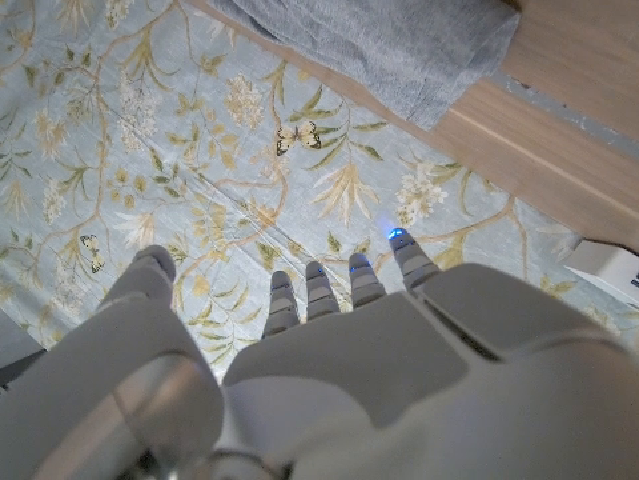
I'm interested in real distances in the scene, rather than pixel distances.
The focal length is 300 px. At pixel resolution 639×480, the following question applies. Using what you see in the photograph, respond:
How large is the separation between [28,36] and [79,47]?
150 mm

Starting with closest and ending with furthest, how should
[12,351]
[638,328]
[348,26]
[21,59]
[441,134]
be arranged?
1. [348,26]
2. [441,134]
3. [638,328]
4. [21,59]
5. [12,351]

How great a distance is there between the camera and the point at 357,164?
0.523 metres

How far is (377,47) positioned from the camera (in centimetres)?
25.6

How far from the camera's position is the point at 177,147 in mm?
575

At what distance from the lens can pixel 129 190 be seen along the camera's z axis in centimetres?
60.2

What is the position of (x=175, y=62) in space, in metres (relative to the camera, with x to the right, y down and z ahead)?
(-0.284, -0.319, 0.559)

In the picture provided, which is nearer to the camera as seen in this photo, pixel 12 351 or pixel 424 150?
pixel 424 150

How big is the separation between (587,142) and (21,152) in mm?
1006

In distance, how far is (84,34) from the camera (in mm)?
587

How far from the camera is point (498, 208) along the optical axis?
49.9cm

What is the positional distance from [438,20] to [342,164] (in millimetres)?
337

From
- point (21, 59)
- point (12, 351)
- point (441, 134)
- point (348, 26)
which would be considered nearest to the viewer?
point (348, 26)

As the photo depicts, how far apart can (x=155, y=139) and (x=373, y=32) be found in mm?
510

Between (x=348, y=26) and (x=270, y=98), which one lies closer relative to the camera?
(x=348, y=26)

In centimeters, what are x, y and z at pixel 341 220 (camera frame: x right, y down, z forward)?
(3.6, -3.1, 53.6)

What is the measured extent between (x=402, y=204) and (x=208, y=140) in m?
0.379

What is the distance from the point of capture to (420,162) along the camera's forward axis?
510mm

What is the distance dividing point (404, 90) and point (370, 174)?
0.209 meters

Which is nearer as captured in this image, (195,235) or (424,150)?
(424,150)

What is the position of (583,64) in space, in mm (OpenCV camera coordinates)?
(148, -91, 188)

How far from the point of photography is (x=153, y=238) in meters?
0.603

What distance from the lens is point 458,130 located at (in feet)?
1.241
